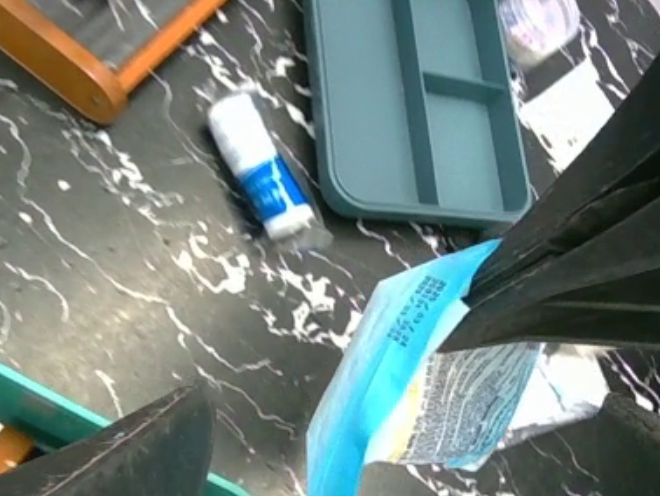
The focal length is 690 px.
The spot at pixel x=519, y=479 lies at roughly 445 millimeters from the camera.
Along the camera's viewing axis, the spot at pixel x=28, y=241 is 372 millimeters out.
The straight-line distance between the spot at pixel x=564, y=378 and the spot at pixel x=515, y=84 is 242 millimeters.
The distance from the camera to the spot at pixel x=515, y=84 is 556 millimeters.
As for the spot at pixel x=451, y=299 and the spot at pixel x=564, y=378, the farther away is the spot at pixel x=564, y=378.
